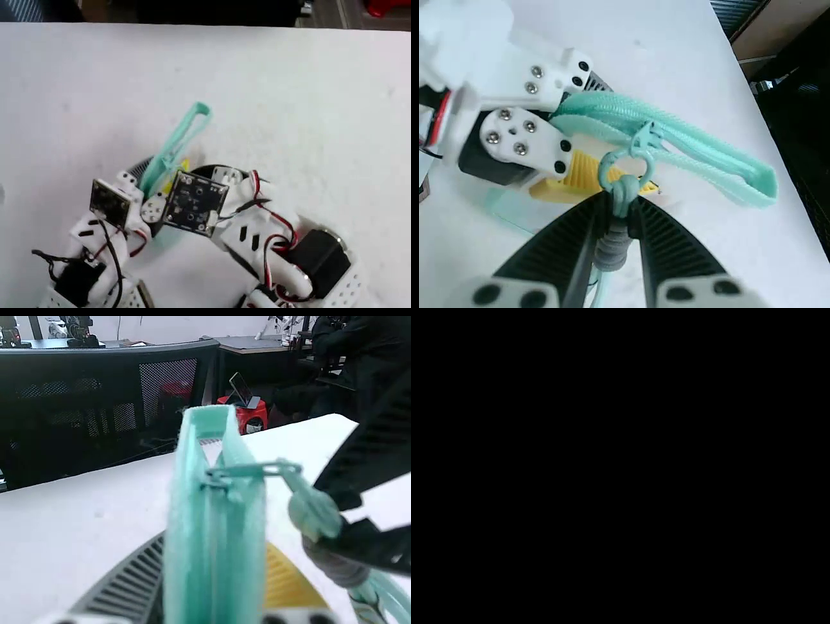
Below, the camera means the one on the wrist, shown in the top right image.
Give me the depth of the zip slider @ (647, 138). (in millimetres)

132 millimetres.

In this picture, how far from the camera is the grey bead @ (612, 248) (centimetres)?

14.4 centimetres.

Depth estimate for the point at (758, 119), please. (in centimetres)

50.6 centimetres.

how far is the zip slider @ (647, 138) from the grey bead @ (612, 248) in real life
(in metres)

0.058 metres.

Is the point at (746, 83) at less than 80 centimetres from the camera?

Yep.

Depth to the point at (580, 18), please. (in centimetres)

40.7 centimetres.

